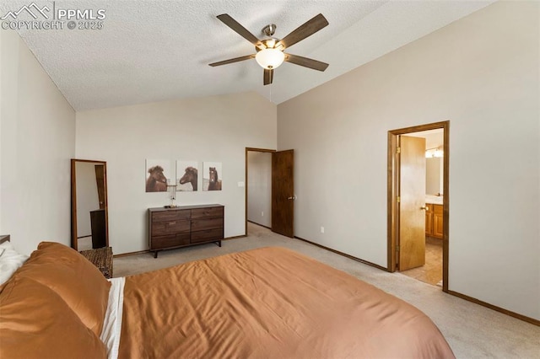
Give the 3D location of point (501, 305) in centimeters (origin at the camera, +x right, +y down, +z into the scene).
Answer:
(238, 129, 249)

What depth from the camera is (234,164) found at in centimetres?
536

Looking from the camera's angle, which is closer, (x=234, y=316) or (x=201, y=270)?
(x=234, y=316)

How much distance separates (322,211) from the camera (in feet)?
15.4

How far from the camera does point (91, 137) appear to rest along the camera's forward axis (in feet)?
12.8

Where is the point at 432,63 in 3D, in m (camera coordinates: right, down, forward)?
(2.04, -1.46, 3.04)

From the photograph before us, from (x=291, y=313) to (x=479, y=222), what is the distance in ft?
8.41

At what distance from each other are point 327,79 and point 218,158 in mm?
2654

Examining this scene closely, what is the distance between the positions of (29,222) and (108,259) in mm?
1173

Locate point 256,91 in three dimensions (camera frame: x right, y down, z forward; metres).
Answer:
(-0.32, -2.04, 5.60)

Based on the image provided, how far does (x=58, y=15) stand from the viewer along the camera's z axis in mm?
1527

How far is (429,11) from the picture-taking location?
270 centimetres

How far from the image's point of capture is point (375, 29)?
308 centimetres

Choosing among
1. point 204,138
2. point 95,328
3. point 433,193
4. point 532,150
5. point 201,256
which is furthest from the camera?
point 433,193

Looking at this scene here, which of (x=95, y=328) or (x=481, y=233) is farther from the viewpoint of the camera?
(x=481, y=233)

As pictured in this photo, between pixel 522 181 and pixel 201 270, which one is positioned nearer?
pixel 201 270

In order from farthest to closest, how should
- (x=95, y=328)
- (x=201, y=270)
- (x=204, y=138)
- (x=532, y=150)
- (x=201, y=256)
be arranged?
(x=204, y=138), (x=201, y=256), (x=532, y=150), (x=201, y=270), (x=95, y=328)

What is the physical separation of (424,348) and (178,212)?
396 centimetres

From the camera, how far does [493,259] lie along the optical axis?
256cm

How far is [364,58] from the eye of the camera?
3.73 meters

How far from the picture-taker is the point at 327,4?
2.40m

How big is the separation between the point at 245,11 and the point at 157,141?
3134mm

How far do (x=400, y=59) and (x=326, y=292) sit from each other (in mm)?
3357
